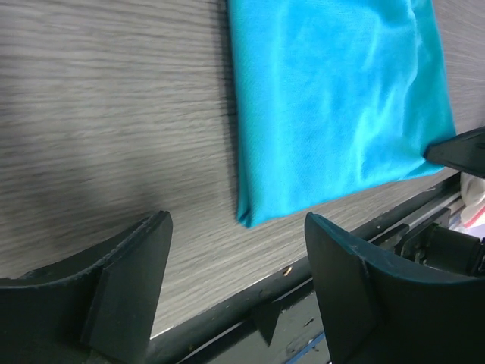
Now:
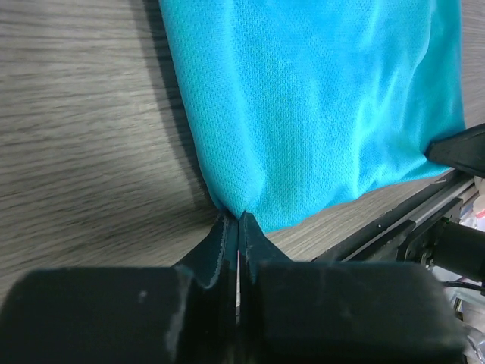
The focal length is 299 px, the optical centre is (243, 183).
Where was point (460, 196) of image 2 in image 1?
[448, 206]
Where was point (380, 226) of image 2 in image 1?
[379, 227]
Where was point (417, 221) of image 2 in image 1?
[410, 224]
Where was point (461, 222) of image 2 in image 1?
[450, 228]
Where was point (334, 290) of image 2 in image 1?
on the gripper
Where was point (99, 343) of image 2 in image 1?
on the gripper
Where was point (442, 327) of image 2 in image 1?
on the gripper
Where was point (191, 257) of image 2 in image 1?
on the gripper
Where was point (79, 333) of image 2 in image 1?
on the gripper
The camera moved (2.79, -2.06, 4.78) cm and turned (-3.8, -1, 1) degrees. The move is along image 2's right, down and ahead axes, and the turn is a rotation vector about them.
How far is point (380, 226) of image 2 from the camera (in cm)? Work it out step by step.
In image 1: (379, 227)
Lens distortion: small
With the camera's turn undone = (379, 227) rotated by (3.8, 1, -1) degrees = (385, 205)
Parallax in y = 205 - 226 = -21 px
Pixels from centre = 205 - 183 = 22 px
Depth = (focal length * move down - pixels from centre * move ahead) / parallax = (299 * (-2.06) - 22 * 4.78) / (-21) = (-615.94 - 105.16) / (-21) = -721.1 / (-21) = 34.3 cm
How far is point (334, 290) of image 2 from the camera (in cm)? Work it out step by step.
In image 1: it moves with the camera, so can't triangulate
Depth ~ 3.2 cm
